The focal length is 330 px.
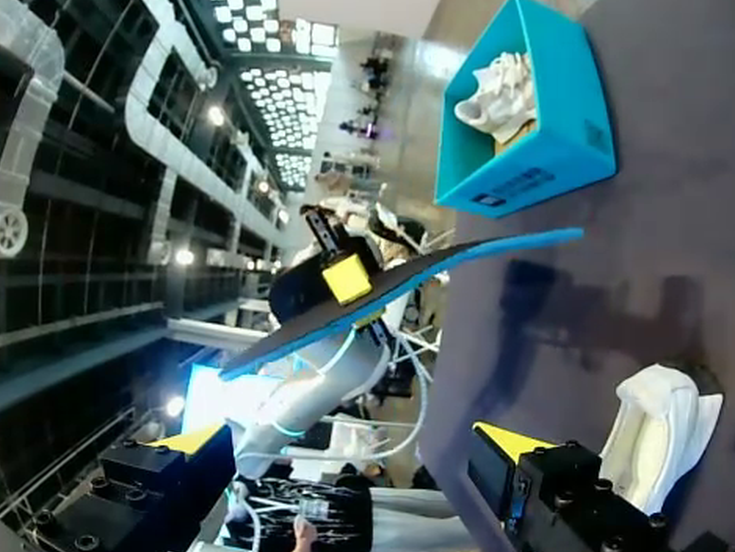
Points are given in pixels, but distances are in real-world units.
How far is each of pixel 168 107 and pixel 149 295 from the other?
381.7 cm

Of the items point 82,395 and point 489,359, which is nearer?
point 489,359

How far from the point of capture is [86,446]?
350.2cm

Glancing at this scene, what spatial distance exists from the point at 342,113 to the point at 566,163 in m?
7.49

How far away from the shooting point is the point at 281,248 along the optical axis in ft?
24.31

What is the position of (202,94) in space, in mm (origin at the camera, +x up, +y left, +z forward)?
(4089, 3512, 5824)

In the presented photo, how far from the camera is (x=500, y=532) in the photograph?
0.40 meters

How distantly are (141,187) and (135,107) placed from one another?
5.203 feet

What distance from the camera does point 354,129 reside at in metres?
6.92

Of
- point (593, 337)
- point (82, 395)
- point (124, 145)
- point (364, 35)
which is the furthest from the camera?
point (364, 35)

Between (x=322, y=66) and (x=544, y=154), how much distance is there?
25.157 feet

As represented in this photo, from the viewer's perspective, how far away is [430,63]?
13.974 ft

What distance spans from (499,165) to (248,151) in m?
8.31

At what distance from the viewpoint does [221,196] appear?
716.4 cm

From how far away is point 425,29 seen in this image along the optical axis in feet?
15.06

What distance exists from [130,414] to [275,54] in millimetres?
8341

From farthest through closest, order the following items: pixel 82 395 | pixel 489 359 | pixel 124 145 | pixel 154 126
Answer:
pixel 154 126 → pixel 124 145 → pixel 82 395 → pixel 489 359

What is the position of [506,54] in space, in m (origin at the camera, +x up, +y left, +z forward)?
(0.419, -0.261, 0.474)

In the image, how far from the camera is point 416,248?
2.43 m

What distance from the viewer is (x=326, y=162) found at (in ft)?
23.43

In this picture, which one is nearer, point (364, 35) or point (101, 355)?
point (101, 355)

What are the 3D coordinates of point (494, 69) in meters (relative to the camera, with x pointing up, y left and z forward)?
(0.384, -0.234, 0.490)
